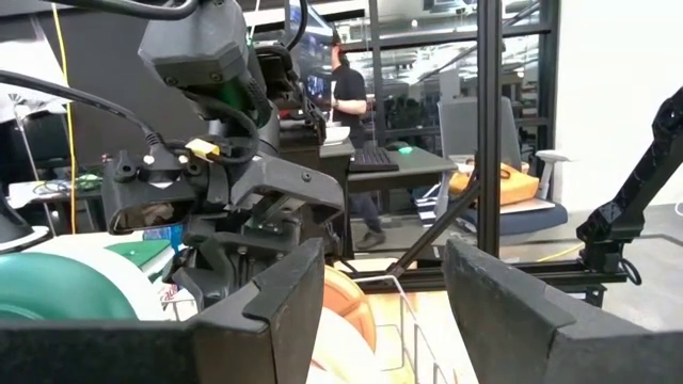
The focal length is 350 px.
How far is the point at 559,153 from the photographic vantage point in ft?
6.019

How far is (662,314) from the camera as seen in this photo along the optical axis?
1.683 meters

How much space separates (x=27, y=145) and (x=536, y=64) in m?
5.118

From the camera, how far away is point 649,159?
63.3cm

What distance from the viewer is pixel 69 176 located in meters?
2.291

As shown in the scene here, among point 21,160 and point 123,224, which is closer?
point 123,224

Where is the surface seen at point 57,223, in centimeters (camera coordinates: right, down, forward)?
(-185.8, 18.0, 220.5)

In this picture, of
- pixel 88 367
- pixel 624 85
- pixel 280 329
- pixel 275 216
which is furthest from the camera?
pixel 624 85

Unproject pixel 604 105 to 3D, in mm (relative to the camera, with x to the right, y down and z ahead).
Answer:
(2160, -753, 2839)

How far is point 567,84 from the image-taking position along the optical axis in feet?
9.917

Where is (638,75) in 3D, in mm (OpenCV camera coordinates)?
(2277, -933, 2645)

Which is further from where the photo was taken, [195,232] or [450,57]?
[450,57]

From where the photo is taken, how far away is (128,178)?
0.660 feet

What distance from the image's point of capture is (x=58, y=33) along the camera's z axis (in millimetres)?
3022

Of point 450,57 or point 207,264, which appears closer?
point 207,264

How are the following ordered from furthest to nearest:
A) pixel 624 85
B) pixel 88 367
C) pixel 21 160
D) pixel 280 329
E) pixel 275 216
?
1. pixel 21 160
2. pixel 624 85
3. pixel 275 216
4. pixel 280 329
5. pixel 88 367

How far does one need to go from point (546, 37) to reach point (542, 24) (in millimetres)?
153

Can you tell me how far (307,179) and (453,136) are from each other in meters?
2.170

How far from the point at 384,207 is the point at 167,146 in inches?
137.31

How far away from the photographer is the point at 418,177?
1.125 metres

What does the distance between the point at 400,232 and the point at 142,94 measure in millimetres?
2636

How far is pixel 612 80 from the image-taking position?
2768mm

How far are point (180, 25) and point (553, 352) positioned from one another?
254mm
